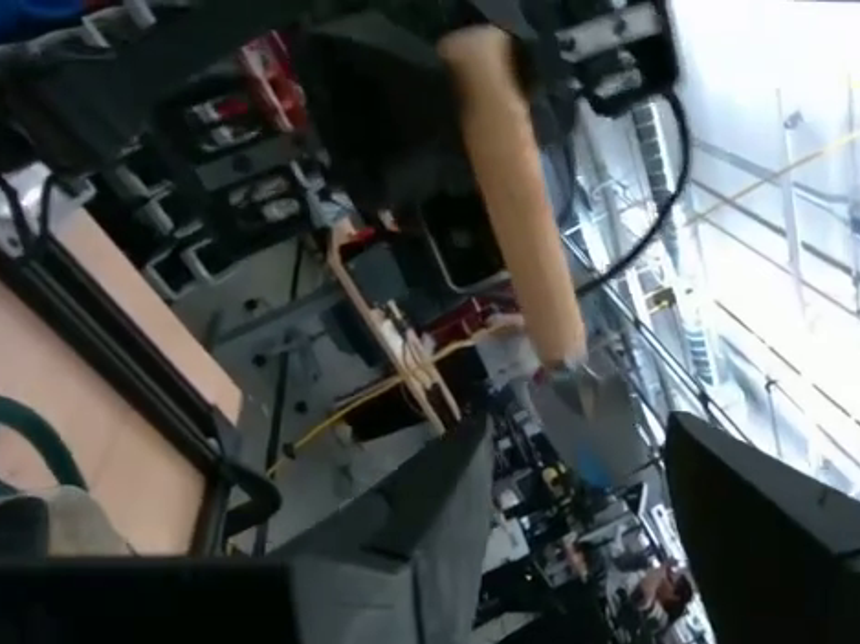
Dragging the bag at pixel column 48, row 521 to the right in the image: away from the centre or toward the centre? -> Toward the centre.
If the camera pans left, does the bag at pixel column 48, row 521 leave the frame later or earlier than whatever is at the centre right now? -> Later.
